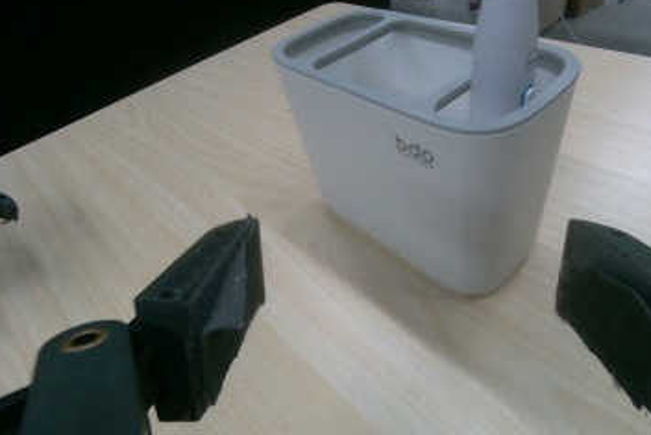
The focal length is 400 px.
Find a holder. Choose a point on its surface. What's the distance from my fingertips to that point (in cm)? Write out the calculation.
Where the fingertips would meet: pixel (404, 236), depth ≈ 11.2 cm
Holder: pixel (426, 176), depth ≈ 17.1 cm
Forward = object depth − fingertip depth = 17.1 − 11.2 = 5.9 cm
Right of the fingertips ≈ 1.4 cm
Down from the fingertips ≈ -2.2 cm
Straight-line distance = √(forward² + right² + down²) = √(5.9² + 1.4² + (-2.2)²) = 6.5 cm
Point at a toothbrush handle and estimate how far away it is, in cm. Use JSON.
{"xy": [503, 47], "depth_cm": 14.2}
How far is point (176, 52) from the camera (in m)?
0.651
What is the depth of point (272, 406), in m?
0.196
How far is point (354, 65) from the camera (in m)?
0.221
